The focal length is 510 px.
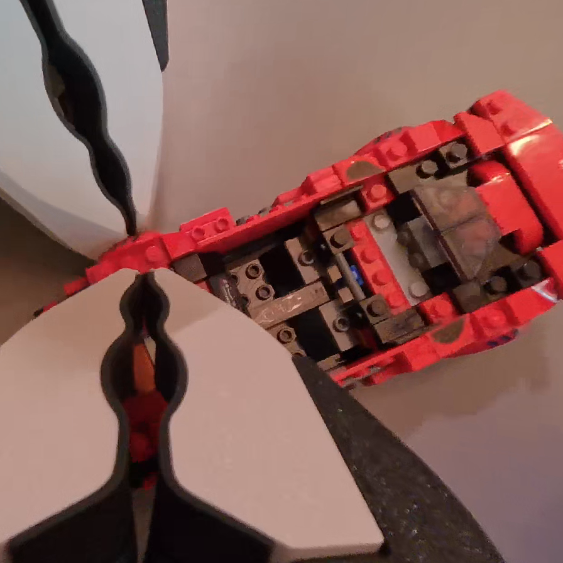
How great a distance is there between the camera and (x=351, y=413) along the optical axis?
0.087m

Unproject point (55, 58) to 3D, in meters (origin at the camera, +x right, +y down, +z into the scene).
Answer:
(-0.061, -0.060, 0.127)

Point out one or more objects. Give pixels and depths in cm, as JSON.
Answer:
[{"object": "car", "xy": [398, 261], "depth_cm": 16.9}]

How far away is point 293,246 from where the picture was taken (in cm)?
16.8

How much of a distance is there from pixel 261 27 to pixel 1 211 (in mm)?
121

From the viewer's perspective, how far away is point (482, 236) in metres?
0.162

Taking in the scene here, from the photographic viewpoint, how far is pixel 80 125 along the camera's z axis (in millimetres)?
139

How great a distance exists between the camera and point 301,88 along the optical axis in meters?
0.200

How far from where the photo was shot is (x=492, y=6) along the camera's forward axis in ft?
0.761

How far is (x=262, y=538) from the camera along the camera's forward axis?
6.4 centimetres

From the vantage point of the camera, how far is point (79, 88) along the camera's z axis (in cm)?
13.2

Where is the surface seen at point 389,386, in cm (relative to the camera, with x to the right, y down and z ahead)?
(3.2, 3.5, 17.9)
